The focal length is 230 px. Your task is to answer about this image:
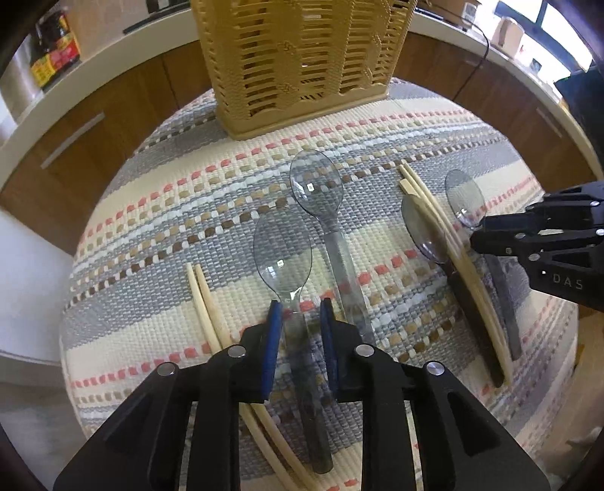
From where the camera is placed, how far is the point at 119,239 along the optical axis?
0.468ft

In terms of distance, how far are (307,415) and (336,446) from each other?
3.0cm

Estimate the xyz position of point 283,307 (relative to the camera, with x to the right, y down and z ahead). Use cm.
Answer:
(-1.1, 3.3, 13.0)

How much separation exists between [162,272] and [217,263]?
4.1 cm

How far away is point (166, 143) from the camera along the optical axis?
17.8cm

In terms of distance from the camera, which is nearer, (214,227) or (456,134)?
(214,227)

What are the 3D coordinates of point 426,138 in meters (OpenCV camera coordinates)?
(0.124, -0.112, 0.188)

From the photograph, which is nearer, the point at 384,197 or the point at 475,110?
the point at 384,197

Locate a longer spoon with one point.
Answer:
(316, 185)

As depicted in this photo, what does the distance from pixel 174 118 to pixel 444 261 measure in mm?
284

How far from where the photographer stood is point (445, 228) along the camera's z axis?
151 mm

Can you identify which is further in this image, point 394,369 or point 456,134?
point 456,134

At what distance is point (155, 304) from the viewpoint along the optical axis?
0.128 meters

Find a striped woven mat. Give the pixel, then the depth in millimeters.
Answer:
(377,124), 189 millimeters

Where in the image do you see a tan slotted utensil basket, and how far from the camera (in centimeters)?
(302, 56), 12.5 centimeters

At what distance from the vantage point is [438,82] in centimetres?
43.6

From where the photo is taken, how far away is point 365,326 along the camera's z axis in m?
0.127

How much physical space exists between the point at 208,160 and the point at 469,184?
234 mm

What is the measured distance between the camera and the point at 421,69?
1.262 feet

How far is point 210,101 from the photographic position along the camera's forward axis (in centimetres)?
20.0
